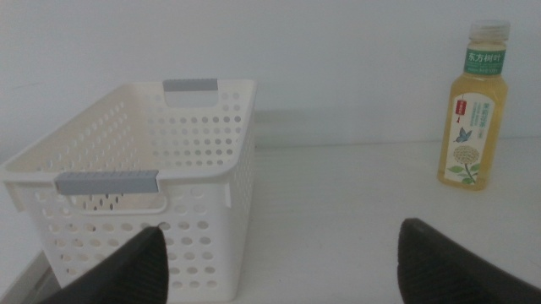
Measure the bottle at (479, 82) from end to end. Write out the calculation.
Actual span: about 20.7 cm
Opposite edges: (462, 188), (490, 20)
Span in pixels = sqrt((490 - 462)^2 + (188 - 20)^2) = 170 px
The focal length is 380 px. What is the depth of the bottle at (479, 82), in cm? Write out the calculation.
Distance from the camera = focal length * actual span / span in pixels = 380 * 20.7 / 170 = 46.3 cm
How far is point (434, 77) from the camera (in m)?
0.616
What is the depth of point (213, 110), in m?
0.516
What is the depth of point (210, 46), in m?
0.574
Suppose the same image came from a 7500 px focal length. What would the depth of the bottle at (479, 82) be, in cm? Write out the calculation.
Distance from the camera = focal length * actual span / span in pixels = 7500 * 20.7 / 170 = 913.2 cm
